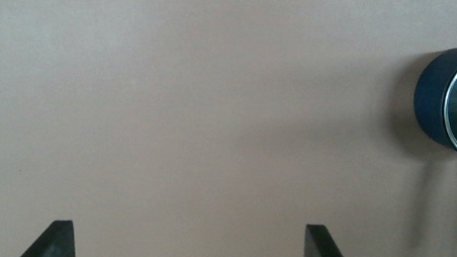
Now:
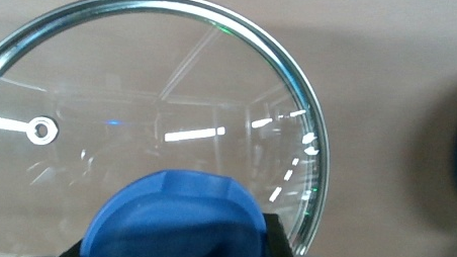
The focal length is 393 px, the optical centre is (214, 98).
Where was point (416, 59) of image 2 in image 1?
[381, 49]
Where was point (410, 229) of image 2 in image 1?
[396, 158]
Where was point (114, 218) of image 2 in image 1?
moved
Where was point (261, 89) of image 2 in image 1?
[291, 76]
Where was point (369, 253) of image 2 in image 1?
[371, 176]
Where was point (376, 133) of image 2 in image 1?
[364, 97]
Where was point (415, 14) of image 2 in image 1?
[376, 23]
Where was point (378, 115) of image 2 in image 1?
[364, 86]
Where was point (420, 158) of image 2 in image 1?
[394, 110]
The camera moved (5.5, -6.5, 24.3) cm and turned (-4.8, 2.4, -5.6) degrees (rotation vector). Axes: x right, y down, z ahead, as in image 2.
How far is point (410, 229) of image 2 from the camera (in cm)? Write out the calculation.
In image 1: (396, 158)
Lens distortion: small
Corrected for the turn = (396, 158) rotated by (4.8, -2.4, 5.6) degrees = (370, 140)
Parallax in y = 140 - 229 = -89 px
Pixels from centre = 140 - 98 = 42 px
Depth = (focal length × move down - pixels from centre × move ahead) / parallax = (393 × (-6.5) - 42 × 24.3) / (-89) = (-2554.5 - 1020.6) / (-89) = -3575.1 / (-89) = 40.2 cm
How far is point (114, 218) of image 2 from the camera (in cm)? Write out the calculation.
In image 1: it moved, so can't triangulate
Depth ≈ 12.3 cm
